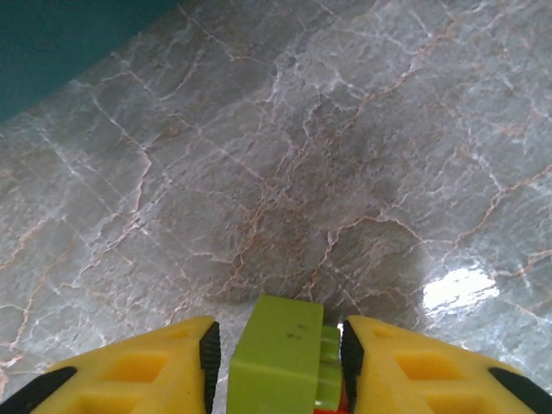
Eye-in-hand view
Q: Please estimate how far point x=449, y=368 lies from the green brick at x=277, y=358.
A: 3.5 centimetres
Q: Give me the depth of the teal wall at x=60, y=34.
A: 9.3 centimetres
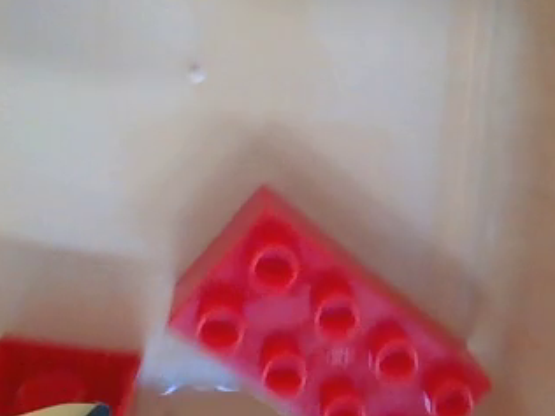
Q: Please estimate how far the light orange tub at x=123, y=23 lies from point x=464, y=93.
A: 7.2 centimetres
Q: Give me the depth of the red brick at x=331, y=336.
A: 13.5 centimetres
